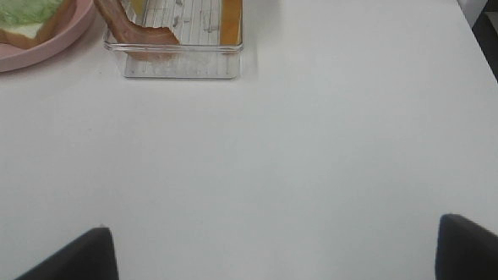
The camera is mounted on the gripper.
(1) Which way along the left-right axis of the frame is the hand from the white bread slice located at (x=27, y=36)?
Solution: Right.
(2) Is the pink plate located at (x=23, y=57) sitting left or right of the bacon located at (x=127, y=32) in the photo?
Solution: Left.
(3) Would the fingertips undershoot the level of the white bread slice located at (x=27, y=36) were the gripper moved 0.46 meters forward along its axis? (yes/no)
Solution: No.
